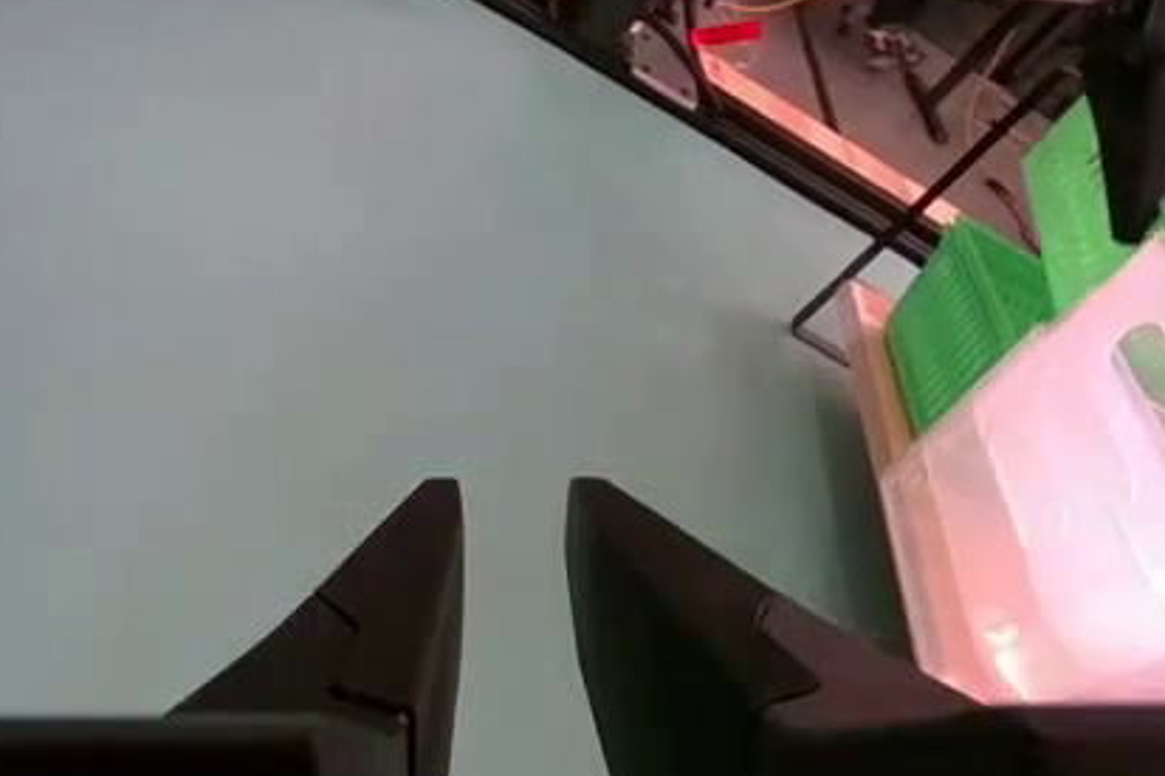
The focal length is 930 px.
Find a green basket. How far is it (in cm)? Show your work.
Position in the image: (971, 308)
Endpoints: (894, 369), (1023, 252)
Span in pixels = √((1023 − 894)² + (369 − 252)²) = 174 px
Physical span ≈ 7.7 cm
Distance from the camera = focal length × physical span / span in pixels = 930 × 7.7 / 174 = 41.2 cm
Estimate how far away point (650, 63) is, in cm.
60.9
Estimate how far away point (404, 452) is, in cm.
32.0
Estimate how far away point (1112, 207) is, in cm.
33.7
